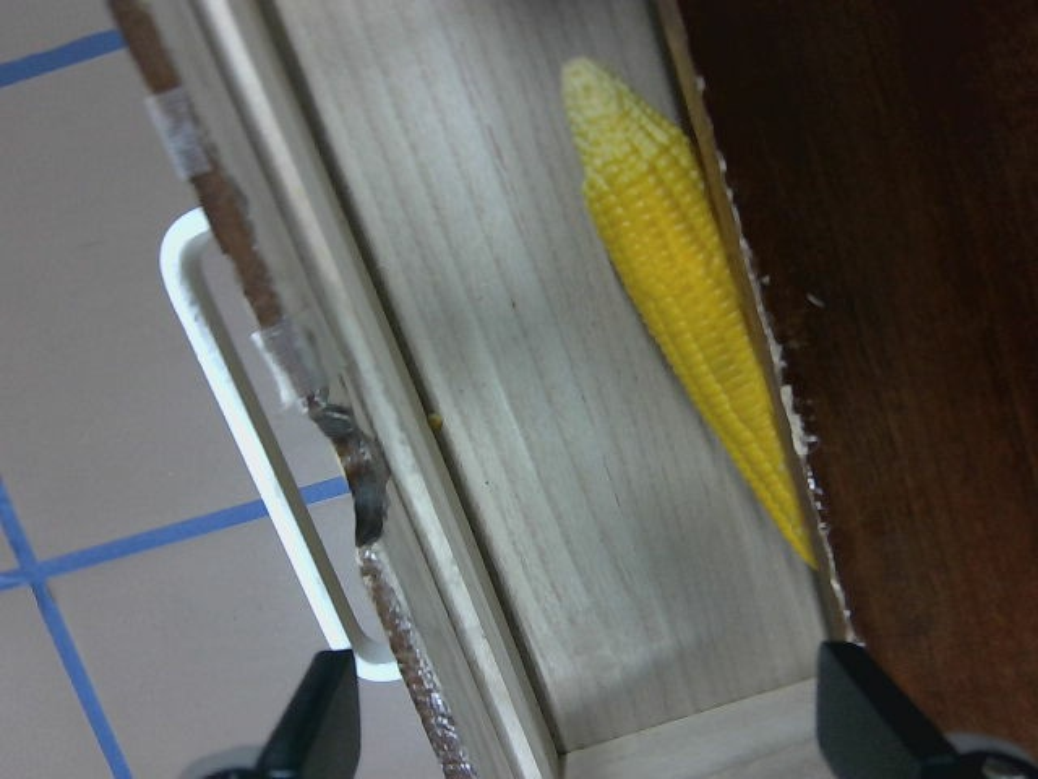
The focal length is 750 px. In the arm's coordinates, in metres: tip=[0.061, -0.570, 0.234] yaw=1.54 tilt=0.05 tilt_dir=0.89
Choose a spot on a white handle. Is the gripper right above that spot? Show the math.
White handle: pixel (188, 234)
Where the gripper would land: (546, 503)
Error right in the picture ≈ -0.106 m
Error up in the picture ≈ 0.097 m
Picture right, in the arm's axes = (cos(yaw), sin(yaw)) = (cos(1.54), sin(1.54)) = (0.031, 1.000)
Picture up, in the arm's axes = (-sin(yaw), cos(yaw)) = (-1.000, 0.031)
Move = error right × picture right + error up × picture up = -0.106 × (0.031, 1.000) + 0.097 × (-1.000, 0.031) = (-0.100, -0.103) m
New position = tip + move = (0.061, -0.570) + (-0.100, -0.103) = (-0.039, -0.673) m
Distance to move = √((-0.100)² + (-0.103)²) = 0.144 m
Lined up (within 0.02 m)? 0.144 ≥ 0.02, so no
